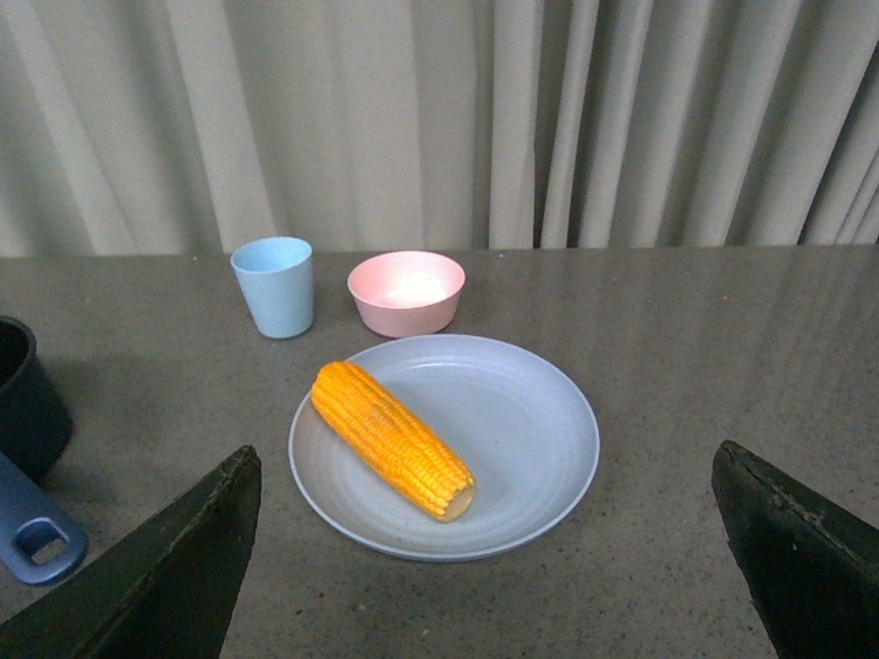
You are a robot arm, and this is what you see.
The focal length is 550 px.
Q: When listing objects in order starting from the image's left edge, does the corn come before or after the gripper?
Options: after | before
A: before
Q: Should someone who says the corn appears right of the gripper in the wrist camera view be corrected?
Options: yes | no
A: yes
